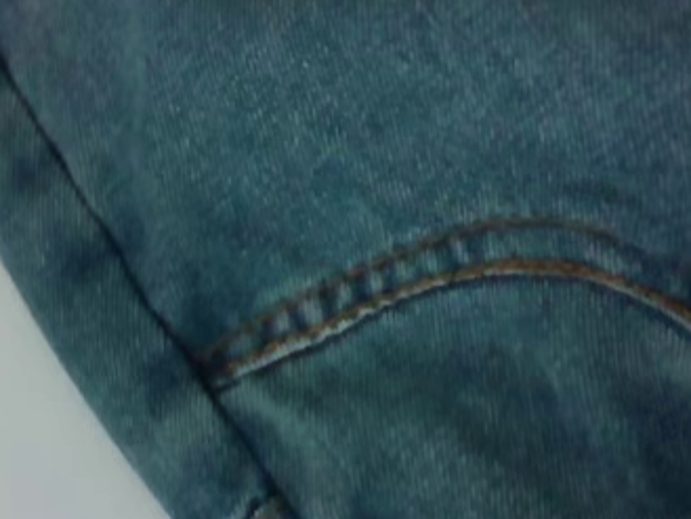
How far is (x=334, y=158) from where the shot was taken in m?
0.222

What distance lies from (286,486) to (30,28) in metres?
0.101

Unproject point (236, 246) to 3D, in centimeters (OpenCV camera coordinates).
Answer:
(-1.9, -0.2, 22.6)

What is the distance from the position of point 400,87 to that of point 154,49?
0.151 ft

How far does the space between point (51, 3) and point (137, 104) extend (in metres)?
0.028

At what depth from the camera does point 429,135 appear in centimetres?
21.9

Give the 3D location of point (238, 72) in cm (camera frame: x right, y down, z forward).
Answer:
(-1.9, -3.3, 22.5)

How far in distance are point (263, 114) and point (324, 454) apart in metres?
0.060

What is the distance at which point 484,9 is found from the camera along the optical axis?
8.66 inches

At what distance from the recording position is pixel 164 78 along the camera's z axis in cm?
23.0

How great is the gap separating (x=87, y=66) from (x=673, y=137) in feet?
0.347

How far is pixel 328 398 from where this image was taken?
21.8 centimetres

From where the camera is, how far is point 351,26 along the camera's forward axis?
22.3 centimetres

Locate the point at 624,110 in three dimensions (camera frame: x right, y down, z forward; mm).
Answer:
(46, -24, 213)

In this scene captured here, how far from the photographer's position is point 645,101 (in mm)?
213

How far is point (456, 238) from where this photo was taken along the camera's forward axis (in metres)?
0.217

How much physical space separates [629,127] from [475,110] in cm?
2.5

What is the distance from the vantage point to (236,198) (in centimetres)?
22.5
